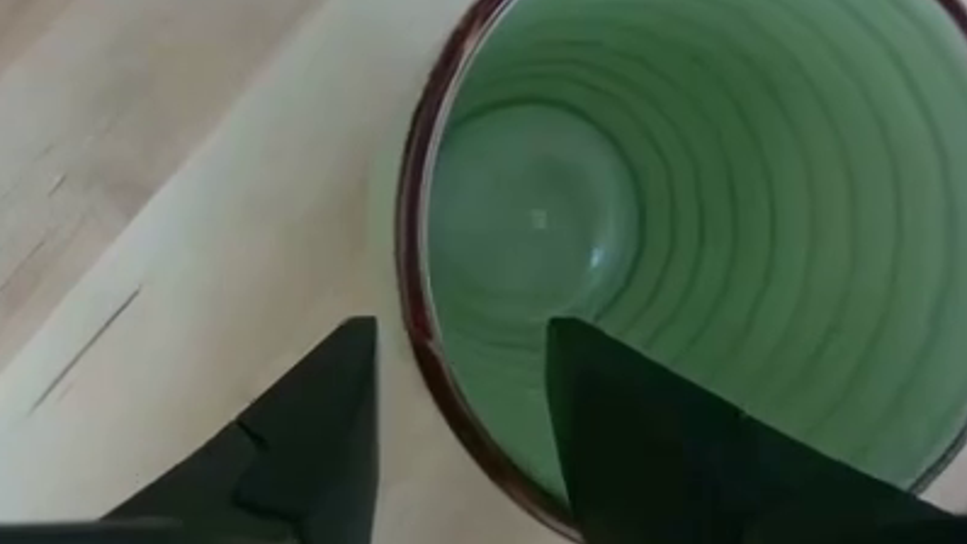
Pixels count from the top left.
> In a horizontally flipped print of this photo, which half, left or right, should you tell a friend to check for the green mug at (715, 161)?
left
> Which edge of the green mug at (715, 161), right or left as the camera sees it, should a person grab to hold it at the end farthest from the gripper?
right
